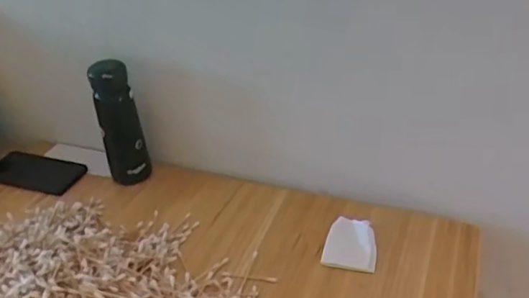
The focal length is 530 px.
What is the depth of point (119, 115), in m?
0.759
